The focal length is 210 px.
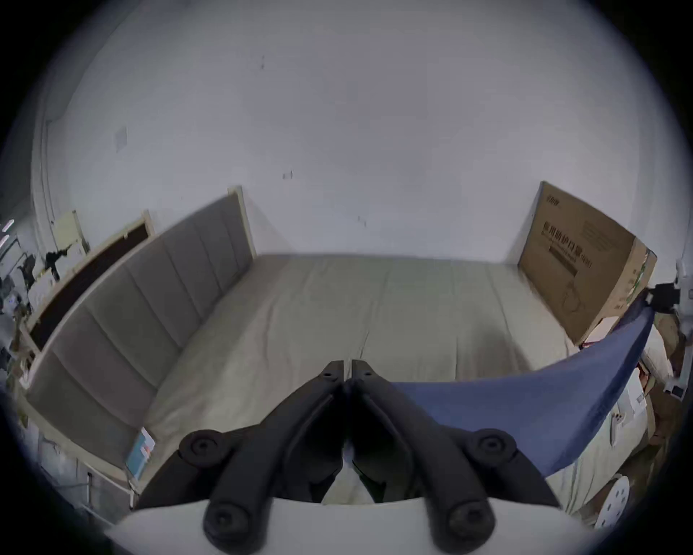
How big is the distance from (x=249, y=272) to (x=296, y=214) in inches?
13.88

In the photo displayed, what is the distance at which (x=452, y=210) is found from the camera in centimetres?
82.8

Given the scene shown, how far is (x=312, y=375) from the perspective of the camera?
489mm

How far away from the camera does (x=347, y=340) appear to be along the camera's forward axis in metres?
0.582

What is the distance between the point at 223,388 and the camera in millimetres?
438

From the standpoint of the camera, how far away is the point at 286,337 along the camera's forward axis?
59.3cm

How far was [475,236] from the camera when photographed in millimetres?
876

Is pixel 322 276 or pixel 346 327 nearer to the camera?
pixel 346 327

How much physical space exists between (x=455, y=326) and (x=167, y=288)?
934 mm

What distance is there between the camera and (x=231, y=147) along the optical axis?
74.3 centimetres

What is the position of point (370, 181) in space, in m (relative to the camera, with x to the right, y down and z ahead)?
(0.099, -0.412, 0.806)

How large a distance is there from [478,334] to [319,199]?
831 mm

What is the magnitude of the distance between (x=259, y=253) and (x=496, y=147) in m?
1.290

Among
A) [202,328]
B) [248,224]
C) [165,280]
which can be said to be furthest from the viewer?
[248,224]

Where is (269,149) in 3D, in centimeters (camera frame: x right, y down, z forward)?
(-34.3, -57.0, 75.2)

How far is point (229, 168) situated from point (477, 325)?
4.085ft

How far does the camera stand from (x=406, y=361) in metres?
0.515

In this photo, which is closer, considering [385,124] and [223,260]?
[385,124]

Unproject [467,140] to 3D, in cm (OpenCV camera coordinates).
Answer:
(50.0, -57.5, 63.0)

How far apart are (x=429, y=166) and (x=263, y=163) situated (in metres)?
0.728

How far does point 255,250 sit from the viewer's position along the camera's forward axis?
3.470ft

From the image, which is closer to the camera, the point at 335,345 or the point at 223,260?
the point at 335,345

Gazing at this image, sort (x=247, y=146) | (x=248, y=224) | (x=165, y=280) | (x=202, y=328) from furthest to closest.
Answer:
(x=248, y=224) > (x=247, y=146) > (x=202, y=328) > (x=165, y=280)
